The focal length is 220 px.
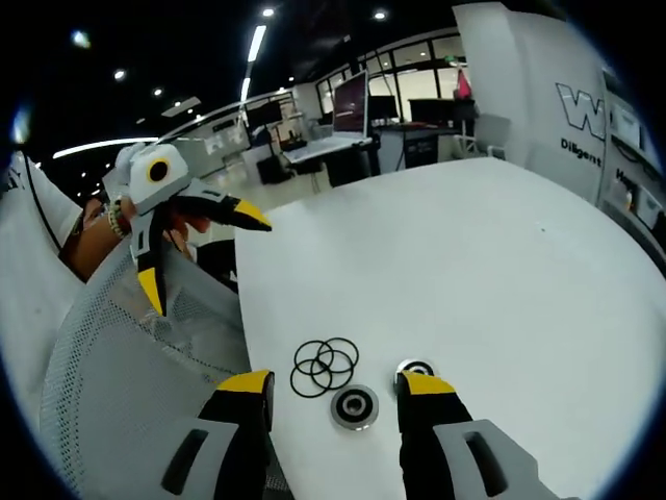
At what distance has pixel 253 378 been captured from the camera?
3.57 inches

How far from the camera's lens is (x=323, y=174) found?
3143mm

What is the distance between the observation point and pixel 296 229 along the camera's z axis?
0.452m

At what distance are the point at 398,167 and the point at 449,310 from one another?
2013 millimetres

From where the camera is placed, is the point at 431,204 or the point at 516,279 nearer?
the point at 516,279

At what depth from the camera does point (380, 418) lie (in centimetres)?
16.0

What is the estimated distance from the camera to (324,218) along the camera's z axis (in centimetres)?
46.9

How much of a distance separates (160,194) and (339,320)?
25.8cm

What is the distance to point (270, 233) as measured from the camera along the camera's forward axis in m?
0.460

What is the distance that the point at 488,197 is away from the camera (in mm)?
448

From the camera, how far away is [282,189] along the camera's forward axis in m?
3.008

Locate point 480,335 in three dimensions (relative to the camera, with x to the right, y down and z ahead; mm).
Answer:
(161, 78, 198)

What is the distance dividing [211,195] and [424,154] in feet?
7.153

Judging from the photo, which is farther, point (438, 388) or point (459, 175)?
point (459, 175)

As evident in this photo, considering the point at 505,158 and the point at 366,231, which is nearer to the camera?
the point at 366,231

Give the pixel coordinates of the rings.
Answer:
[324,365]

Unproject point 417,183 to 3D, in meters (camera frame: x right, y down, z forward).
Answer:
(0.231, -0.231, 0.557)

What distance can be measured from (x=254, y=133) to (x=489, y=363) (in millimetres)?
3937
